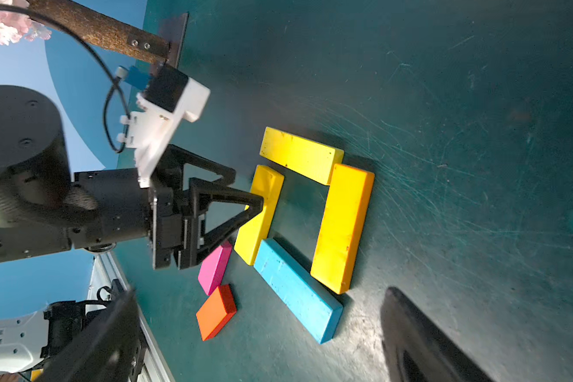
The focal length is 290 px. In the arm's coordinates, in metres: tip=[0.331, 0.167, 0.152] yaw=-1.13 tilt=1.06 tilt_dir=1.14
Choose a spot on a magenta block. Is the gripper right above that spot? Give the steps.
Magenta block: pixel (211, 281)
Going straight down, the gripper lands at: (423, 279)
Error right in the image ≈ -0.231 m
Error up in the image ≈ -0.024 m
Image right, in the arm's axes = (cos(yaw), sin(yaw)) = (cos(-1.13), sin(-1.13)) = (0.427, -0.904)
Image up, in the arm's axes = (-sin(yaw), cos(yaw)) = (0.904, 0.427)
Move = error right × image right + error up × image up = -0.231 × (0.427, -0.904) + (-0.024) × (0.904, 0.427) = (-0.120, 0.199) m
Target = tip + move = (0.331, 0.167) + (-0.120, 0.199) = (0.211, 0.366) m
Distance to move = √((-0.120)² + 0.199²) = 0.232 m
Lined up (within 0.02 m)? 0.232 ≥ 0.02, so no
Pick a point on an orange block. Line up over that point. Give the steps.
Orange block: pixel (216, 311)
Going straight down, the gripper lands at: (423, 279)
Error right in the image ≈ -0.217 m
Error up in the image ≈ -0.052 m
Image right, in the arm's axes = (cos(yaw), sin(yaw)) = (cos(-1.13), sin(-1.13)) = (0.427, -0.904)
Image up, in the arm's axes = (-sin(yaw), cos(yaw)) = (0.904, 0.427)
Move = error right × image right + error up × image up = -0.217 × (0.427, -0.904) + (-0.052) × (0.904, 0.427) = (-0.140, 0.174) m
Target = tip + move = (0.331, 0.167) + (-0.140, 0.174) = (0.191, 0.341) m
Distance to move = √((-0.140)² + 0.174²) = 0.223 m
Lined up already (within 0.02 m)? 0.223 ≥ 0.02, so no
